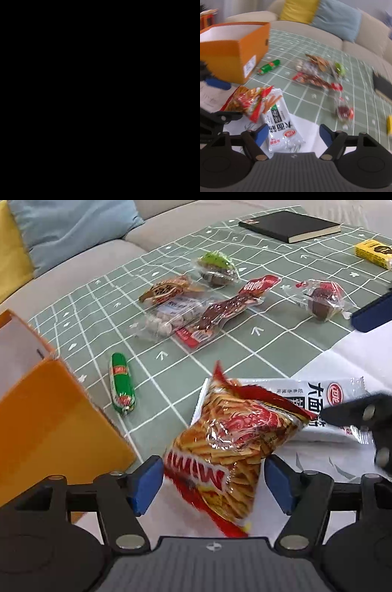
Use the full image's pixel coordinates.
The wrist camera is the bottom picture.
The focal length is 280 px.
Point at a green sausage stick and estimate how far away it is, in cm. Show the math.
Pixel: (121, 384)
Opposite edges: (110, 386), (133, 382)
Size in pixels = sqrt((133 - 110)^2 + (386 - 382)^2) = 23 px
True size: about 2.2 cm
Depth = focal length * true size / size in pixels = 280 * 2.2 / 23 = 26.8 cm
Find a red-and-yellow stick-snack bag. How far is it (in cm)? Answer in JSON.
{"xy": [231, 444], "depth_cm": 12.2}
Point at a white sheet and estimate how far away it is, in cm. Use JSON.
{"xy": [380, 354], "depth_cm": 22.9}
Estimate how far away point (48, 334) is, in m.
0.44
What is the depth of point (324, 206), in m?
0.70
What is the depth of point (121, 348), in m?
0.33
